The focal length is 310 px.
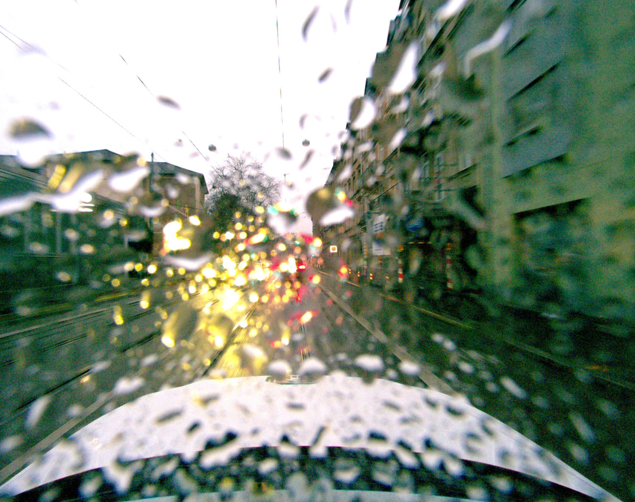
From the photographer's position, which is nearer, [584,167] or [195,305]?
[584,167]

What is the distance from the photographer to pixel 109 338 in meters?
5.66

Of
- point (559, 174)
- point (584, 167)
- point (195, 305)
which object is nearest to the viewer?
point (584, 167)

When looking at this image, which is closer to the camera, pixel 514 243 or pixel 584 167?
pixel 584 167

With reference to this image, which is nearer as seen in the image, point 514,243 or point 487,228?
point 514,243

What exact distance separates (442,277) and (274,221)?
1691 centimetres

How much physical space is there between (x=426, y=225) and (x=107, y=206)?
69.4 ft

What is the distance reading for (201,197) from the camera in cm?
4883

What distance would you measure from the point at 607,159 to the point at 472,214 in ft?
19.4

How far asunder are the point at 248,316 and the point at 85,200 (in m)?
15.6

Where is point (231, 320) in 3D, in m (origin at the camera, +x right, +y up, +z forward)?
(-2.20, -1.71, 7.47)

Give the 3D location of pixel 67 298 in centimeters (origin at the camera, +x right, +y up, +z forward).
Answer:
(-1010, -189, 1141)

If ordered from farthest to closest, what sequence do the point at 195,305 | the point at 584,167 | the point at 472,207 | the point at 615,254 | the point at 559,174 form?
the point at 472,207
the point at 195,305
the point at 559,174
the point at 584,167
the point at 615,254

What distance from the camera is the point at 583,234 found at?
834cm

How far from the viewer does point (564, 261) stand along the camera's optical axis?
778cm

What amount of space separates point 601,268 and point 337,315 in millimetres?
5949

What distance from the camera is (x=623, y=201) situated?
7.15m

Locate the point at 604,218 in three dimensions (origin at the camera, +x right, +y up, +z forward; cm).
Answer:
(622, 69, 751)

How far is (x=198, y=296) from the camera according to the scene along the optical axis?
12.4 metres

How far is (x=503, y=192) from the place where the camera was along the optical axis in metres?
10.8

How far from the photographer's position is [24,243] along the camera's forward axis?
1386 cm

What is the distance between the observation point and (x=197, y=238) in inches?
1733

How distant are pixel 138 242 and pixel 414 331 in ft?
84.3
